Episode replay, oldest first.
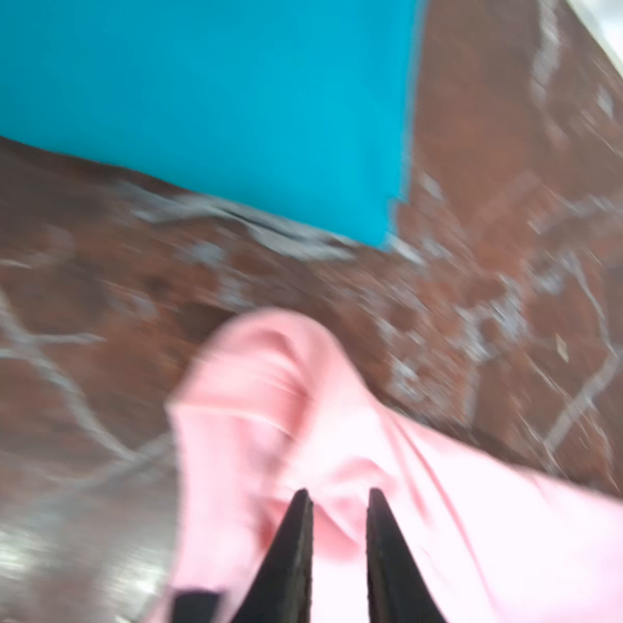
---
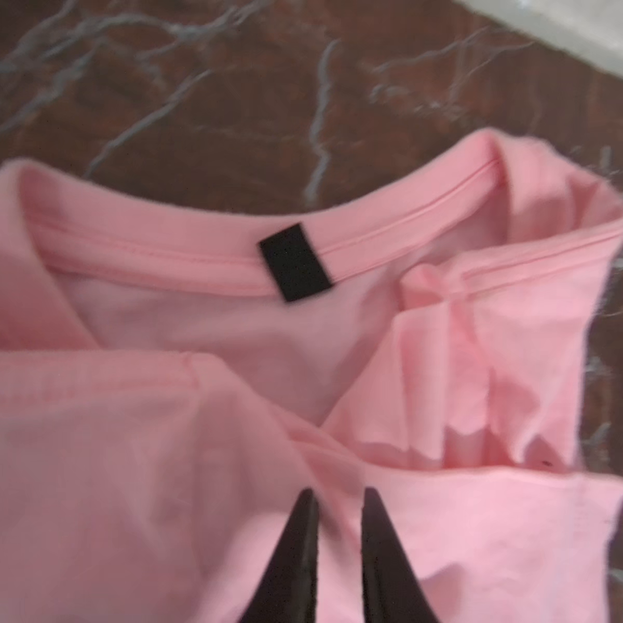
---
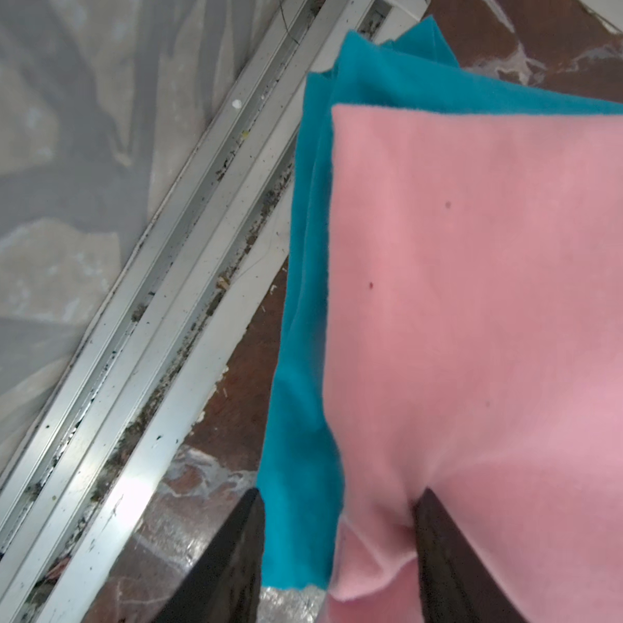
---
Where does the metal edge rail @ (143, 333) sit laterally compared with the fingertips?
The side offset from the fingertips to the metal edge rail @ (143, 333) works out to 9.6 cm left.
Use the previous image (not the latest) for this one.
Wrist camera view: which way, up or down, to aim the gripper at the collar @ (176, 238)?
Judging by the wrist camera, the tool tip reaches alignment with the collar @ (176, 238) by moving up.
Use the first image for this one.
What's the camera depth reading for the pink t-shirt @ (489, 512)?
From the lens, the pink t-shirt @ (489, 512) is about 19.3 cm away.
